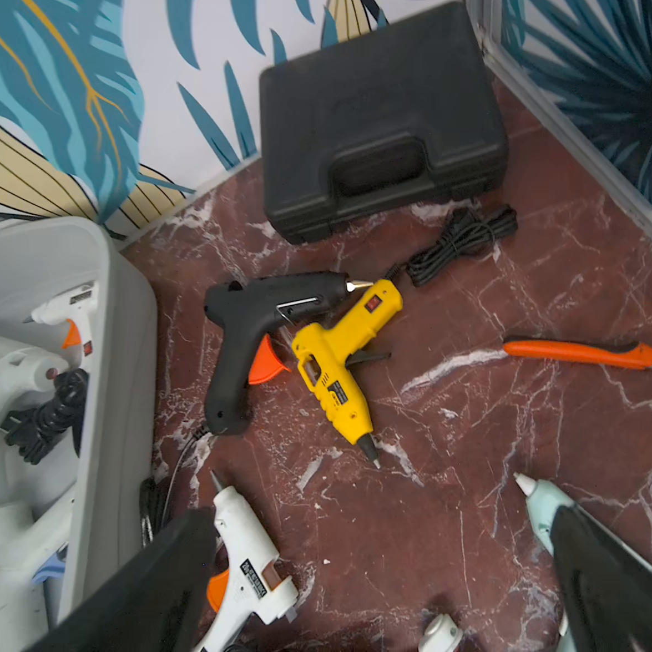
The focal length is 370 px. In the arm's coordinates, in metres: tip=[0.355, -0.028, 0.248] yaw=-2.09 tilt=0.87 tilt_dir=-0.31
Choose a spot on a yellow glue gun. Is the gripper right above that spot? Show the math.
Yellow glue gun: at (324, 348)
Where the gripper would land: (448, 492)
Offset right in the picture: about -0.105 m
Offset up in the picture: about 0.113 m
Picture right, in the arm's axes = (cos(yaw), sin(yaw)) = (cos(-2.09), sin(-2.09)) = (-0.496, -0.868)
Picture up, in the arm's axes = (-sin(yaw), cos(yaw)) = (0.868, -0.496)
Move = offset right * picture right + offset up * picture up = -0.105 * (-0.496, -0.868) + 0.113 * (0.868, -0.496) = (0.150, 0.035) m
New position = tip + move = (0.355, -0.028) + (0.150, 0.035) = (0.505, 0.007) m
Distance to move = sqrt(0.150^2 + 0.035^2) = 0.154 m
Lined up (within 0.02 m)? 0.154 >= 0.02, so no
